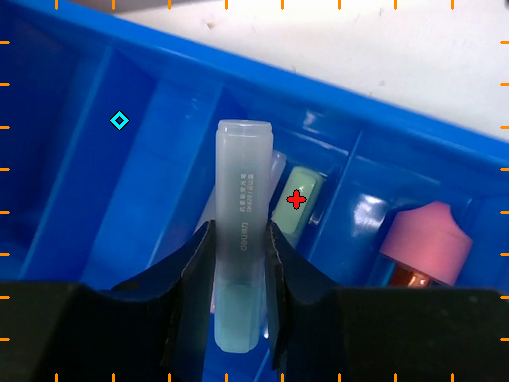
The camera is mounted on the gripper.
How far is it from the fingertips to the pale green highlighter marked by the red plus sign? Around 0.063 metres
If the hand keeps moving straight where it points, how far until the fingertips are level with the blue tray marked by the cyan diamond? Around 0.108 metres
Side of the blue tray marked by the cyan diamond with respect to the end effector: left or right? Left
